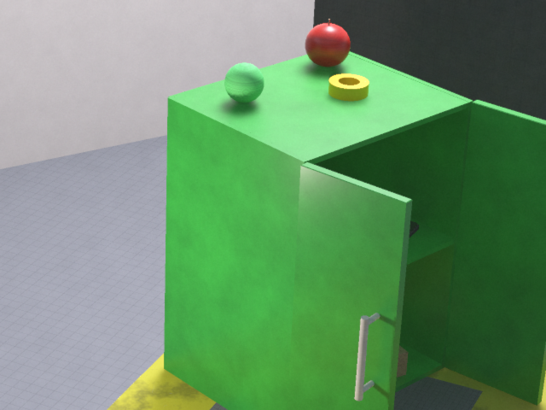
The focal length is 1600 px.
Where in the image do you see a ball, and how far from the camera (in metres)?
(244, 82), 2.251 metres

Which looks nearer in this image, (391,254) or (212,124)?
(391,254)

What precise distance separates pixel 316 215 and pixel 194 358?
1.360 feet

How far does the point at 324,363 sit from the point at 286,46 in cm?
331.4

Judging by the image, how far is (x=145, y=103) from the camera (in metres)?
5.209

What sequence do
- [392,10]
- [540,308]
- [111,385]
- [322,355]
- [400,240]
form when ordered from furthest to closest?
[111,385]
[392,10]
[540,308]
[322,355]
[400,240]

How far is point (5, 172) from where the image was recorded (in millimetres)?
4996

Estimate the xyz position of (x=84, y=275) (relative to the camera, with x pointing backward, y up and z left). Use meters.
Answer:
(-4.422, -0.195, 0.520)

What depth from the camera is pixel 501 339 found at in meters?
2.438

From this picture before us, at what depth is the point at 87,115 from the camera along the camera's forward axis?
5.107 meters

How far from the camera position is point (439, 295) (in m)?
2.482

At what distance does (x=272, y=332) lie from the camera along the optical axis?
2264 mm

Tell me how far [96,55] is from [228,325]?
2.819 m

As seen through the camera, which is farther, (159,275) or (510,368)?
(159,275)

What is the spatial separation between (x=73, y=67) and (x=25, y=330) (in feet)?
3.758

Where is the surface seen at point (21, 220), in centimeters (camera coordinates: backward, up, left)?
(-470.2, -4.6, 73.8)

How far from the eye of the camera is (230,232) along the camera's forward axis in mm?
2271

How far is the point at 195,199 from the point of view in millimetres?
2310
